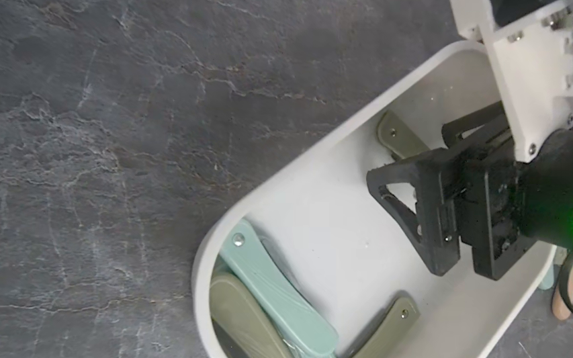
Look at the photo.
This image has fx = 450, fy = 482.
Distance of the surface at (385,324) from camera < 0.2 m? (Y/N)
N
Distance of the surface at (400,55) from camera < 0.41 m? (Y/N)
Y
Distance of the surface at (78,142) from camera < 0.2 m? (Y/N)
N
Distance of the surface at (68,265) from camera < 0.17 m? (Y/N)
N
Distance of the surface at (54,151) from camera < 0.12 m? (Y/N)
N
Distance of the surface at (176,282) from camera < 0.43 m? (Y/N)
Y
Give me the direct distance from the surface at (400,55) to the surface at (78,142).
approximately 0.21 m
I'm checking: the surface at (90,63) further than 0.6 m from the camera? (Y/N)
N
